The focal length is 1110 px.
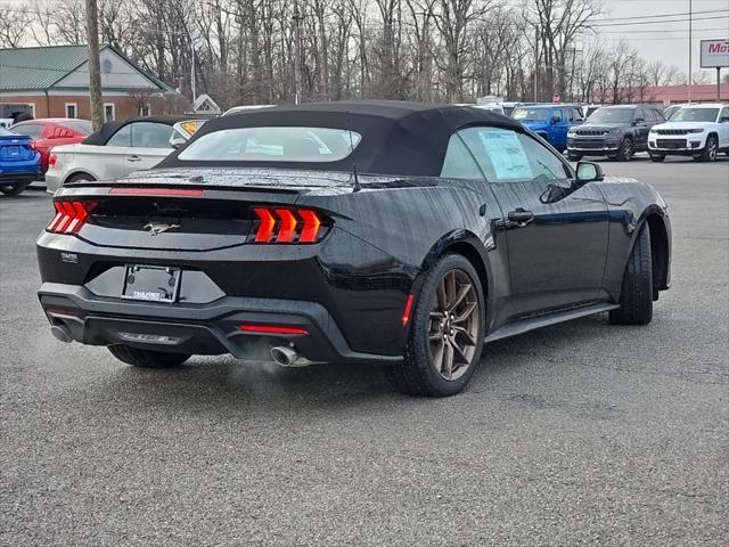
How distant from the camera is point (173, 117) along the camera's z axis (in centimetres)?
1708

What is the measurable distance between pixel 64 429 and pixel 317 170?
5.69 ft

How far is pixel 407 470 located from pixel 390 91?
6515 cm

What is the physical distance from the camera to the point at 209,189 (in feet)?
16.1

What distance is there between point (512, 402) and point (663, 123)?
33.0 metres

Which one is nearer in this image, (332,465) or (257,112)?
(332,465)

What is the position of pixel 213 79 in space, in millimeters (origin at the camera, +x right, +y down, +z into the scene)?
(-9752, -12549, 71875)

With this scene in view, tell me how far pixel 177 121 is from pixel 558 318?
1121 centimetres

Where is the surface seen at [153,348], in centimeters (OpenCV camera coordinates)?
(-97, 34, 509)

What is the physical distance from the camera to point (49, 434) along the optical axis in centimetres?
481

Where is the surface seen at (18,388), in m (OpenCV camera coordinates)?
(-1.77, 0.59, 5.69)

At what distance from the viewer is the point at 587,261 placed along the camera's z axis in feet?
22.3

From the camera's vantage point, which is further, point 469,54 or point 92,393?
point 469,54

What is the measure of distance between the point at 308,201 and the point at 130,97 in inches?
2820

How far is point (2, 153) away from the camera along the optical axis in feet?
68.8

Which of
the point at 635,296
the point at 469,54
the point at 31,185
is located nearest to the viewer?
the point at 635,296

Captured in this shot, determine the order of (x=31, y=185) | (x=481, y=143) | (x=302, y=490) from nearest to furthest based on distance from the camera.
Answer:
(x=302, y=490) < (x=481, y=143) < (x=31, y=185)

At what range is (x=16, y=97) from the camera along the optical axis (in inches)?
2911

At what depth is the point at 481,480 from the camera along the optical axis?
13.6ft

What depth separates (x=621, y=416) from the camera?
16.7ft

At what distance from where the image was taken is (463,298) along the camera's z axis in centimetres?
557

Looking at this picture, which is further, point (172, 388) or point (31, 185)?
point (31, 185)

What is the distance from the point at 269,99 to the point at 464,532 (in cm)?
6982
